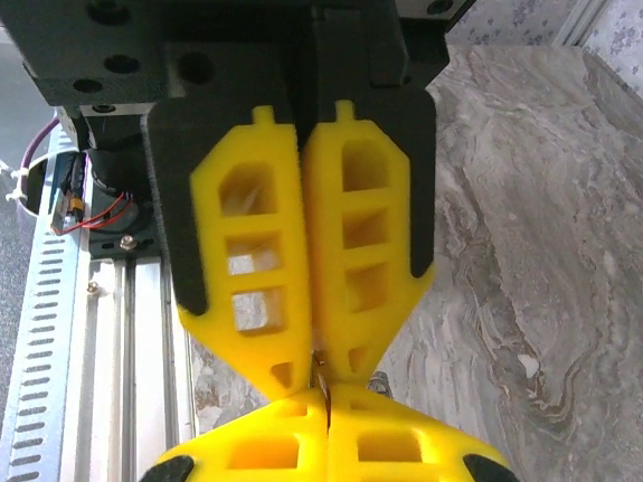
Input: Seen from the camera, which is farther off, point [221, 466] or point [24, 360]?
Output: Point [24, 360]
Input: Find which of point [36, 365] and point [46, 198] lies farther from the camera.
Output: Point [46, 198]
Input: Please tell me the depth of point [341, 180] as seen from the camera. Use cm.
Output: Approx. 8.4 cm
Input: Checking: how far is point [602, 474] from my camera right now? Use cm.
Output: Approx. 34.3 cm
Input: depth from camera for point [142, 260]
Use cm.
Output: Approx. 40.1 cm
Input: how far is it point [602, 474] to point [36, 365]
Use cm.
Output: Approx. 45.3 cm
